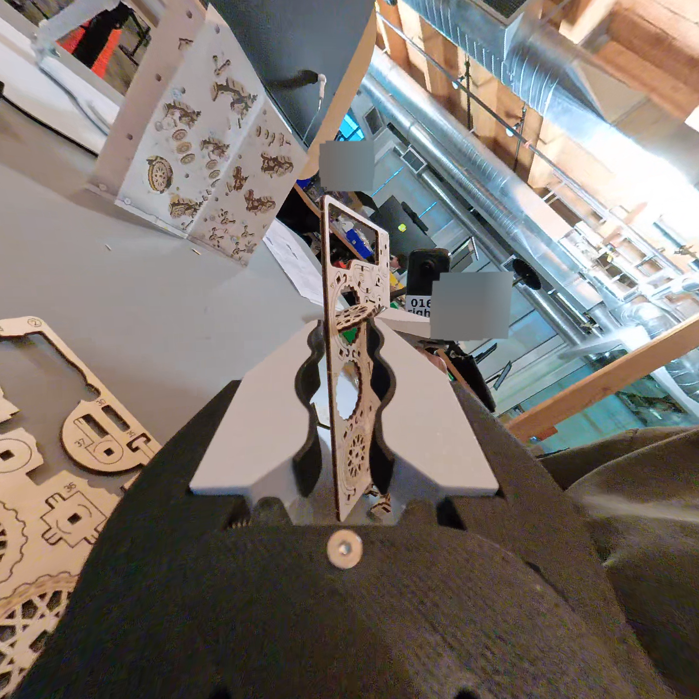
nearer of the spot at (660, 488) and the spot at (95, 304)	spot at (95, 304)
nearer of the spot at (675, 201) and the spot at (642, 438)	spot at (642, 438)
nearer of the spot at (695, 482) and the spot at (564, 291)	spot at (695, 482)
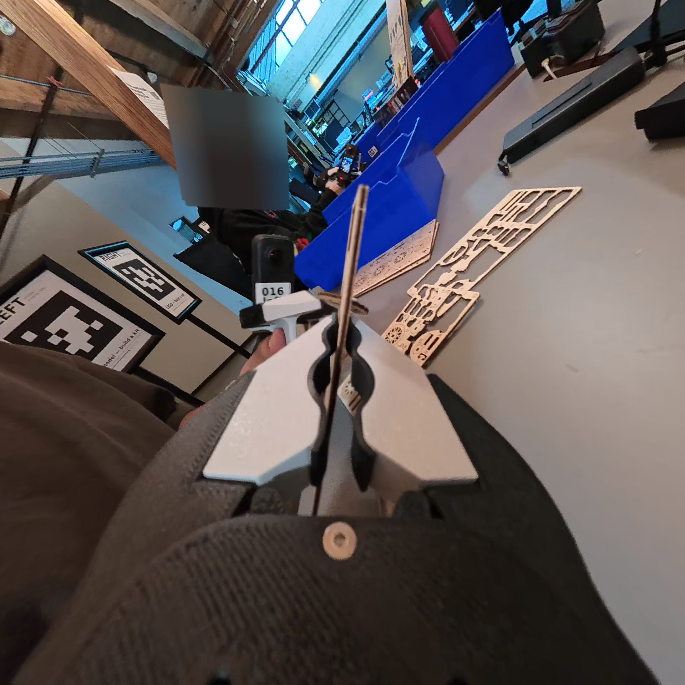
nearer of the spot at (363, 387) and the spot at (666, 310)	spot at (363, 387)
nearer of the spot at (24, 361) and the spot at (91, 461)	spot at (91, 461)
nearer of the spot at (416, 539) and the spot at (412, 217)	spot at (416, 539)
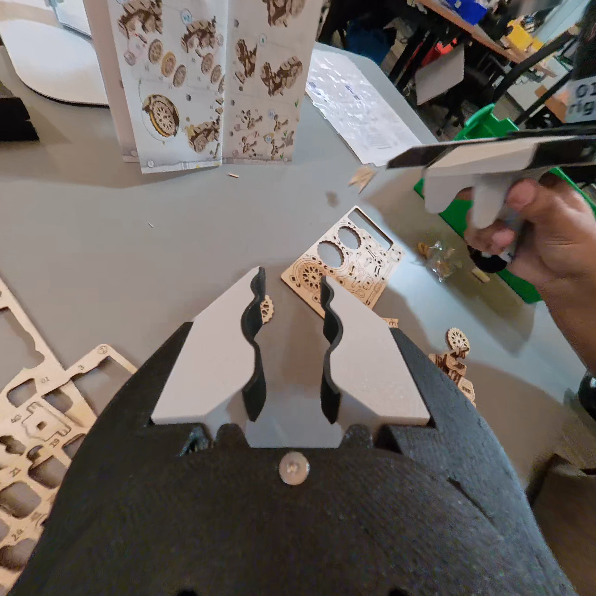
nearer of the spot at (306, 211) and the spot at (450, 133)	spot at (306, 211)
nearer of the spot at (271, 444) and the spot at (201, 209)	spot at (271, 444)
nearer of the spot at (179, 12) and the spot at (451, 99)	spot at (179, 12)
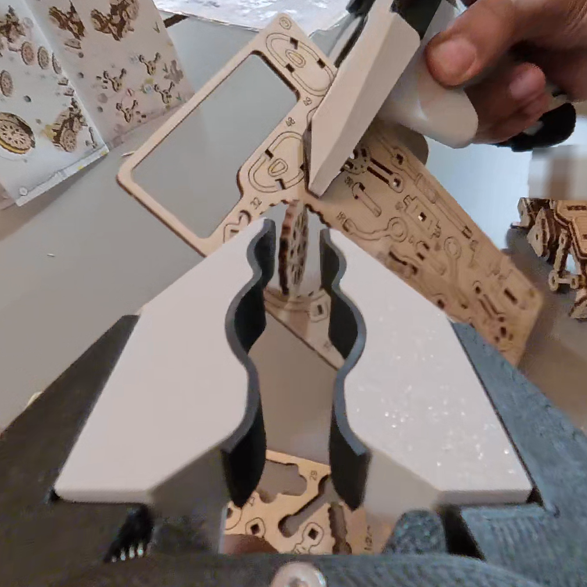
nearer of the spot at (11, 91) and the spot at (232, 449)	spot at (232, 449)
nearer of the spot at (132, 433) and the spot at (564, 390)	spot at (132, 433)
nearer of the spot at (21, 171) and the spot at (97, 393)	spot at (97, 393)
